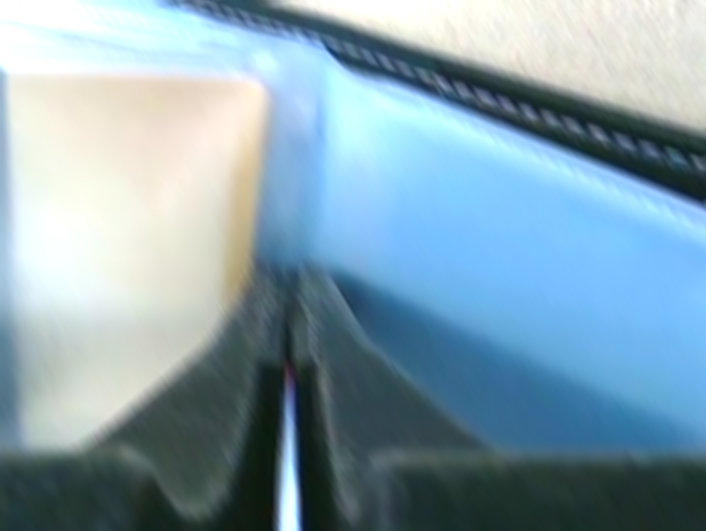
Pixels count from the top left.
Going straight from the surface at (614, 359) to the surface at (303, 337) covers 1.5 inches.
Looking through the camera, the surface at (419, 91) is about 5.0 inches away.
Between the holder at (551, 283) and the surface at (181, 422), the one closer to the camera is the surface at (181, 422).
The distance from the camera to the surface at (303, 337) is 4.5 inches.
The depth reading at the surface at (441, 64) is 4.9 inches.
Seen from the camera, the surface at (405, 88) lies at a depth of 5.0 inches.
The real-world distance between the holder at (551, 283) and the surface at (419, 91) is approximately 1.2 inches.
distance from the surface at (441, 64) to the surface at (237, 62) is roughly 1.1 inches
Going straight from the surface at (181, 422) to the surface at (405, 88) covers 2.3 inches.
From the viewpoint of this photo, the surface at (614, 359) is 4.7 inches away.
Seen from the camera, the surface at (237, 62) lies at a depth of 5.2 inches.
